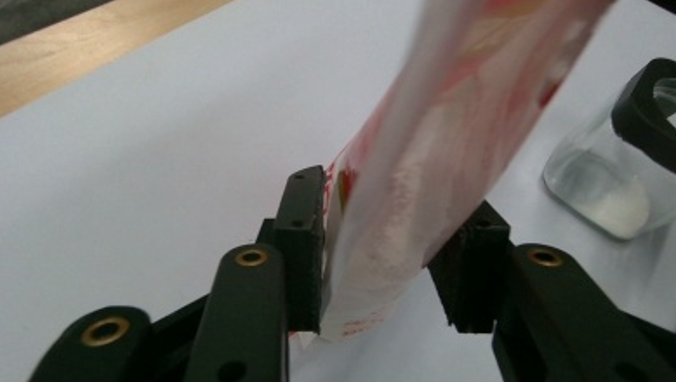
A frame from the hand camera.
- If you measured from the camera, would the spot at (110,235) or the jar located at (614,184) be closer?
A: the jar located at (614,184)
B: the spot at (110,235)
- B: the spot at (110,235)
- If you measured from the camera, would the pouch located at (437,184) or the spot at (311,68) be closer?
A: the spot at (311,68)
B: the pouch located at (437,184)
- B: the pouch located at (437,184)
- If you measured from the camera, would the spot at (376,51) or the spot at (25,115) be closer?
A: the spot at (376,51)
B: the spot at (25,115)
- B: the spot at (25,115)
- If you measured from the camera, would the spot at (32,113) or the spot at (261,32) be closer?
A: the spot at (261,32)
B: the spot at (32,113)
- B: the spot at (32,113)
- what depth is the spot at (353,21) at
A: 0.136 m
B: 0.324 m
C: 0.210 m
- B: 0.324 m
- Please give distance of the jar located at (614,184) from the pouch located at (437,184).
A: 0.213 m
B: 0.127 m
- A: 0.213 m
